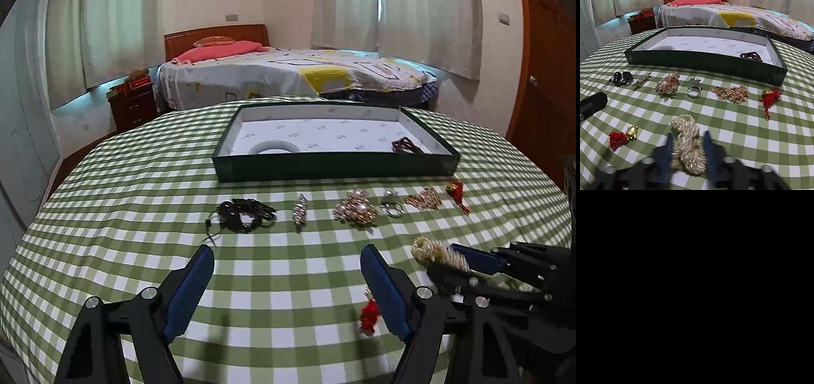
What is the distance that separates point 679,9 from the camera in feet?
3.223

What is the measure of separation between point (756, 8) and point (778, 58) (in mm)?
2139

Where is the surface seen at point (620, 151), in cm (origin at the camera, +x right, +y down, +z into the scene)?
(-8.5, 6.1, 11.3)

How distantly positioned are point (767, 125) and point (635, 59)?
27.5 cm

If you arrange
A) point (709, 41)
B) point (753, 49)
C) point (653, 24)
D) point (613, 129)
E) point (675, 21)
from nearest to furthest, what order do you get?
1. point (613, 129)
2. point (753, 49)
3. point (709, 41)
4. point (675, 21)
5. point (653, 24)

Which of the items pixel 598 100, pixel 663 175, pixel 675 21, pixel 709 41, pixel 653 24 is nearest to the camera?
pixel 663 175

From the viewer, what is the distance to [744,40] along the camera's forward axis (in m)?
0.338

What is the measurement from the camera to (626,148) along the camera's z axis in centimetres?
11.7

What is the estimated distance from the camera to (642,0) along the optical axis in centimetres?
169.9

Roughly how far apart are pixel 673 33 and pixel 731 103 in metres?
0.345

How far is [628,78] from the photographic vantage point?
0.689 ft

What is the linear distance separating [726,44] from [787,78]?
18.3cm

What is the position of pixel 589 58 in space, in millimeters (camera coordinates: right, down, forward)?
(-462, -173, 394)

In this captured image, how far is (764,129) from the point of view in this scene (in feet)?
0.424

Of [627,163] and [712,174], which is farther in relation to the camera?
[627,163]

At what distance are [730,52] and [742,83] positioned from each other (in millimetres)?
119

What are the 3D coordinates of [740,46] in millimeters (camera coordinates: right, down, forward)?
(118, -132, 310)

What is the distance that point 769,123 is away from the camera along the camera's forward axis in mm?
135

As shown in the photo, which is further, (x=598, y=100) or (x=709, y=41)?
(x=709, y=41)

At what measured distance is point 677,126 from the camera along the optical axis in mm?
127

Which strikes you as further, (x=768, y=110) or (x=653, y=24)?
(x=653, y=24)

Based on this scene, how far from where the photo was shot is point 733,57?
0.604 feet

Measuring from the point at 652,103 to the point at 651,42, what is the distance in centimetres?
24.3
